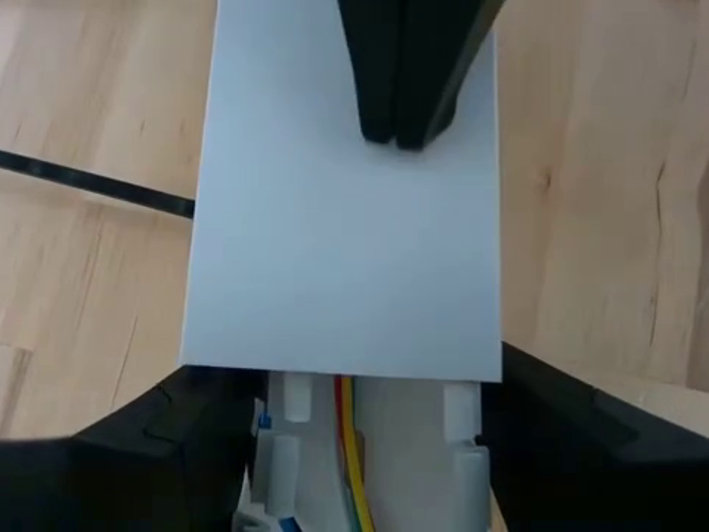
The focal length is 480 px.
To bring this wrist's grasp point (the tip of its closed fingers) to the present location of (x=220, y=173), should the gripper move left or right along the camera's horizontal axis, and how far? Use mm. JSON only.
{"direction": "left", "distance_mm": 25}

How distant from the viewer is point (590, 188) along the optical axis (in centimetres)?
11.0

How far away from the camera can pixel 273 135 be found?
0.264 feet

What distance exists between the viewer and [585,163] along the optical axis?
0.11m

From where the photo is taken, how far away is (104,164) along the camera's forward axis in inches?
4.73

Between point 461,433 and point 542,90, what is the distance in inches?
3.17

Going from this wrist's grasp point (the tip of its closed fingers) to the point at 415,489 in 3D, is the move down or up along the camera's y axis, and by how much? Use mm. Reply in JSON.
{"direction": "down", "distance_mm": 27}

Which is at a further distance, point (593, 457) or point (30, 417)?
point (30, 417)

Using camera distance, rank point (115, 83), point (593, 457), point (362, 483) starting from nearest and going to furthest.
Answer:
point (593, 457) < point (362, 483) < point (115, 83)

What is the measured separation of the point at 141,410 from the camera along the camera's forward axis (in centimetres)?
6.5

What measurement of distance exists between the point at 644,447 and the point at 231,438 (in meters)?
0.06

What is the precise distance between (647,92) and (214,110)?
0.10 metres

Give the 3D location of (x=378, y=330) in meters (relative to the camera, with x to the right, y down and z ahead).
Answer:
(0.004, 0.010, 0.076)

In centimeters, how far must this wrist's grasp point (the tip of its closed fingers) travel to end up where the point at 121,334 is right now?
5.9

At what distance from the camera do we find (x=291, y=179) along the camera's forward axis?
7.9 centimetres

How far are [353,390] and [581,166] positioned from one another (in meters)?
0.07

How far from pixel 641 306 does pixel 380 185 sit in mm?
66

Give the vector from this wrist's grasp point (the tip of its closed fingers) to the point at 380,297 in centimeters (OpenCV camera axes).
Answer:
(0.2, -1.5, -3.3)

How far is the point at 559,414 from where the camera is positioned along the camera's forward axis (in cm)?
7.0

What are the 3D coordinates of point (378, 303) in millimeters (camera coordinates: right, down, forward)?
(4, 6, 77)

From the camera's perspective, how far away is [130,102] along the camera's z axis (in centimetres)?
12.2

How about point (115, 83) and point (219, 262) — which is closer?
point (219, 262)

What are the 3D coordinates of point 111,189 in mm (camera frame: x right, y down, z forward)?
(-63, -20, 119)

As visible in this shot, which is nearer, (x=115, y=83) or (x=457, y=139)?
(x=457, y=139)

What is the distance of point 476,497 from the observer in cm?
8.2

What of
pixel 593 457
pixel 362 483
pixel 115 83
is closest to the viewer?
pixel 593 457
